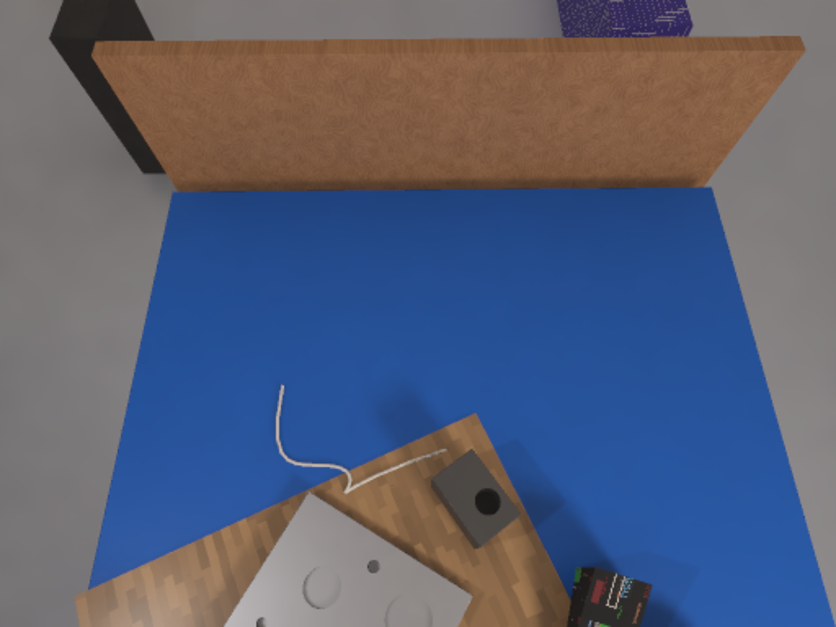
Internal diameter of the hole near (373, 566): 1.1 cm
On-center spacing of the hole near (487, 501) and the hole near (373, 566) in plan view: 11.5 cm
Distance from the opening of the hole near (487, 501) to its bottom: 2.6 cm
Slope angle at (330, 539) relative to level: 0 deg
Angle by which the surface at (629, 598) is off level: 28 deg
